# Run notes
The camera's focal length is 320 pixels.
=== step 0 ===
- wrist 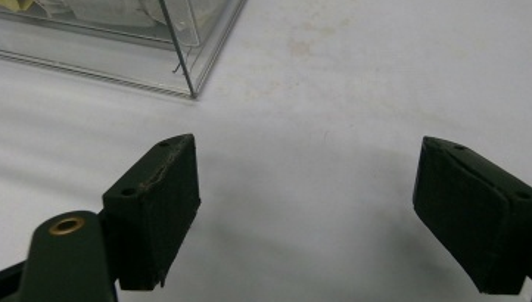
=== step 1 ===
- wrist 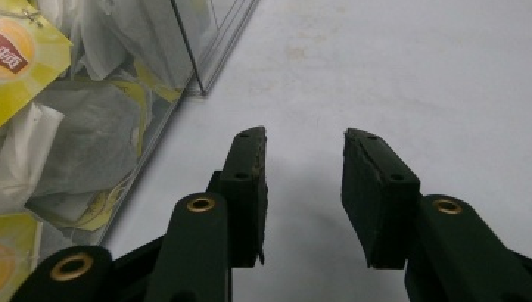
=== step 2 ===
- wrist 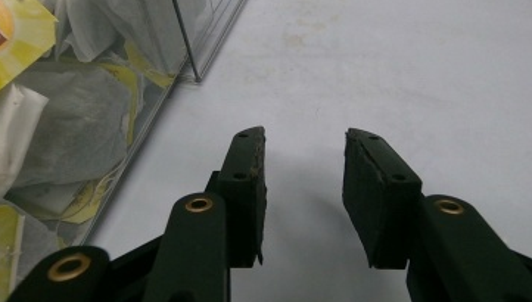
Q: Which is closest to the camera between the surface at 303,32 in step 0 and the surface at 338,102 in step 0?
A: surface at 338,102 in step 0
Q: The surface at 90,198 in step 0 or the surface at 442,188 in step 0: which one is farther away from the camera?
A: surface at 90,198 in step 0
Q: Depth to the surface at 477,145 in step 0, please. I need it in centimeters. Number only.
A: 12.6
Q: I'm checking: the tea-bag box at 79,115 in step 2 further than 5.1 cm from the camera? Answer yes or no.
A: yes
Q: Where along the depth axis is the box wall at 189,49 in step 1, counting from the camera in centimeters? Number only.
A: 13.7
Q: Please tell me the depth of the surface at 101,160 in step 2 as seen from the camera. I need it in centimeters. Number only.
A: 11.5
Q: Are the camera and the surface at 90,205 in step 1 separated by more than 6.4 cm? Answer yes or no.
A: yes
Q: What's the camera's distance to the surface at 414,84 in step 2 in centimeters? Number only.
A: 14.9
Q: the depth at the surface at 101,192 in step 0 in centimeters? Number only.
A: 12.2
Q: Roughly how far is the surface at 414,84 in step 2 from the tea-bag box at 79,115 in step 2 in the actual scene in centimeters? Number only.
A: 13.9
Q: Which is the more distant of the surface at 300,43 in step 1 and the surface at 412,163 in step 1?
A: surface at 300,43 in step 1
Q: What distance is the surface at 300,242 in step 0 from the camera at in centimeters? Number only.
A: 11.1
